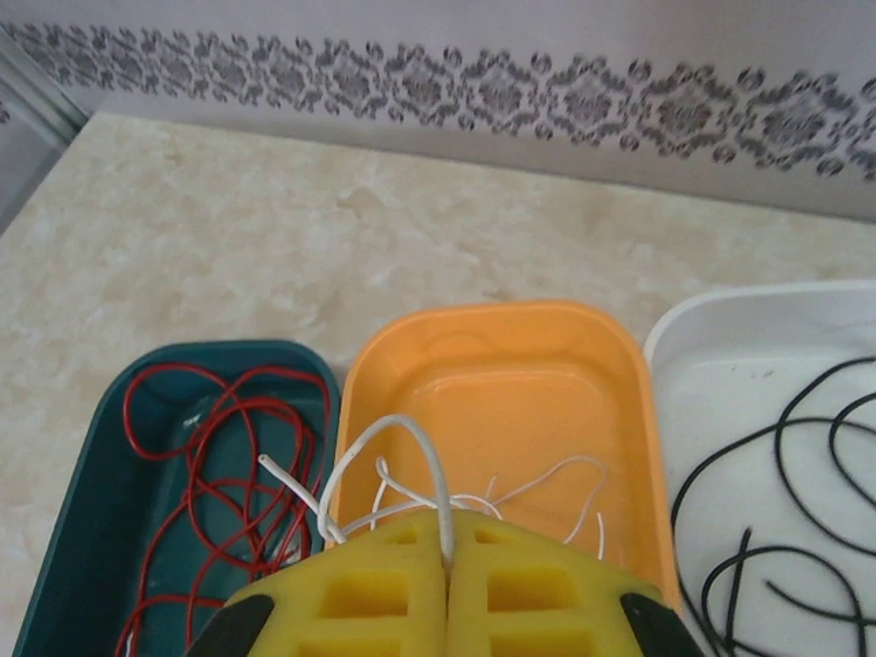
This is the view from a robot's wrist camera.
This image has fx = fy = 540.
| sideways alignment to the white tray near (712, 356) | Right by 6.5in. |
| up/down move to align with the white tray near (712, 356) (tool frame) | Down by 3.1in. |
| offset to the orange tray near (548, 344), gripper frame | Right by 2.6in, down by 2.9in, forward by 8.7in. |
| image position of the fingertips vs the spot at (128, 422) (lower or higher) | Lower. |
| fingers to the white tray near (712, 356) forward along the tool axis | 8.4in. |
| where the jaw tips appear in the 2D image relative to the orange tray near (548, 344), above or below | Below. |
